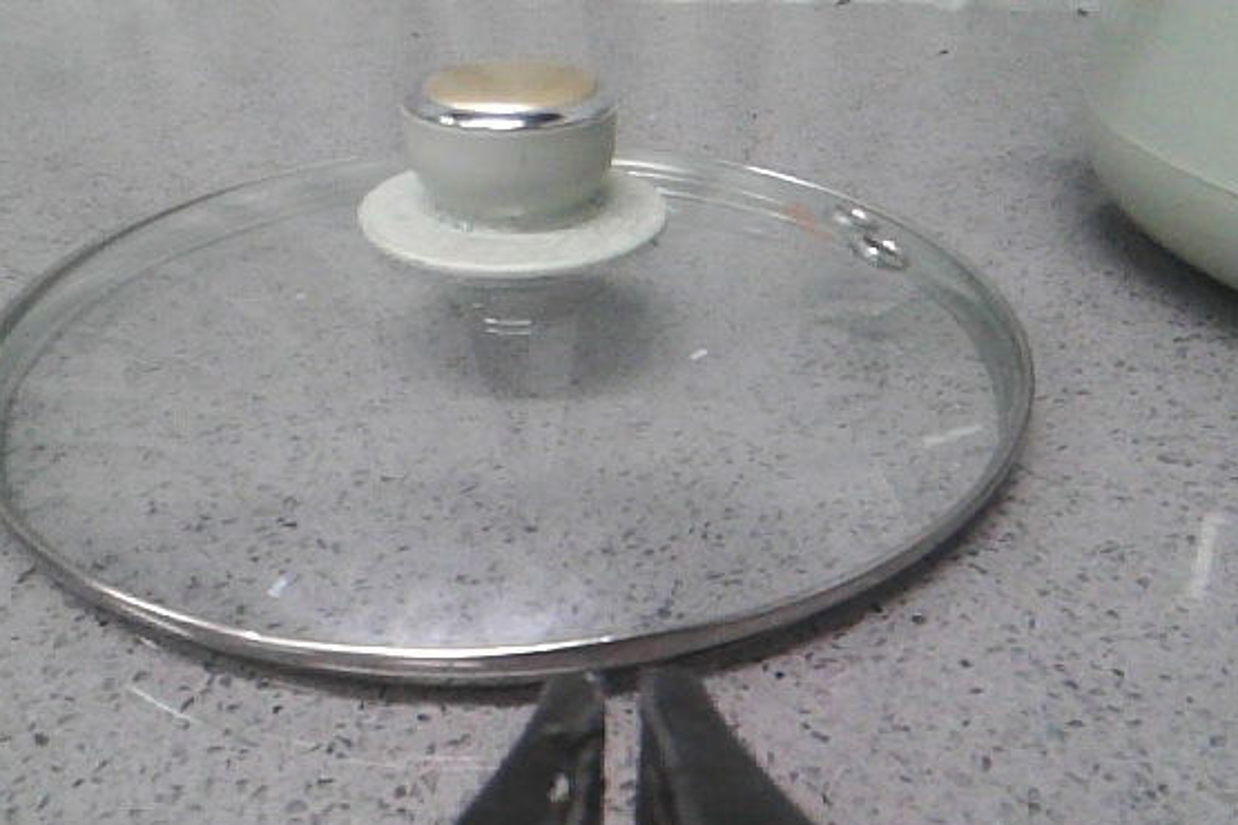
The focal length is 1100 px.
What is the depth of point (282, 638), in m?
0.188
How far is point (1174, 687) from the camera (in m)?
0.186
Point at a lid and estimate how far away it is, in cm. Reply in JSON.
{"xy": [297, 447], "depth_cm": 24.3}
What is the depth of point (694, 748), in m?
0.094
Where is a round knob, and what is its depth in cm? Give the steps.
Location: (507, 139)
Edges: (407, 144), (612, 144)
Size in the image = 612 - 407 = 205 px
Physical size ≈ 4.9 cm
Depth = focal length · physical size / size in the image = 1100 · 4.9 / 205 = 26.3 cm
